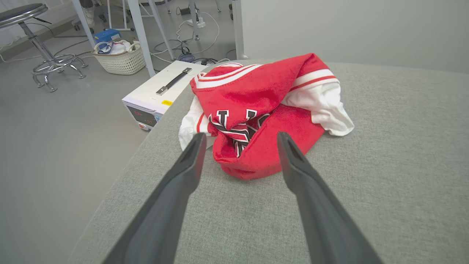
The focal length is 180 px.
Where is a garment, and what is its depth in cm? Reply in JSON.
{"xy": [256, 110], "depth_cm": 20.2}
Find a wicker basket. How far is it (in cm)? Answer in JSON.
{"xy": [119, 56], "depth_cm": 107.3}
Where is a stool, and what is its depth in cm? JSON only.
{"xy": [37, 40], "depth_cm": 103.4}
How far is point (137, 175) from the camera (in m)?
0.240
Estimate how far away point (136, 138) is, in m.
0.809
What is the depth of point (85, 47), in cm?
169.9
